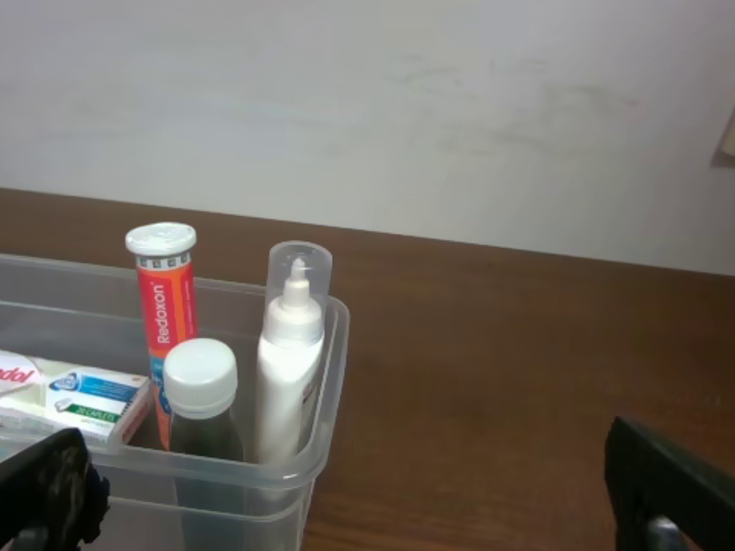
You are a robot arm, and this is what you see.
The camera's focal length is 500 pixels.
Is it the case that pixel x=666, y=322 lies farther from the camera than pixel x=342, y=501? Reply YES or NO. YES.
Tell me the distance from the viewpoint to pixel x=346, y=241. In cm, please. Approx. 60.3 cm.
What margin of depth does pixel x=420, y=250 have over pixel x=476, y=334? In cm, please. Approx. 14.7 cm.
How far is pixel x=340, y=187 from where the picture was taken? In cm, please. Approx. 61.1 cm.
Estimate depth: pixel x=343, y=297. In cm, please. Approx. 48.6 cm.
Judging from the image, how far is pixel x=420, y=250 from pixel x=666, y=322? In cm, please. Approx. 26.0 cm.
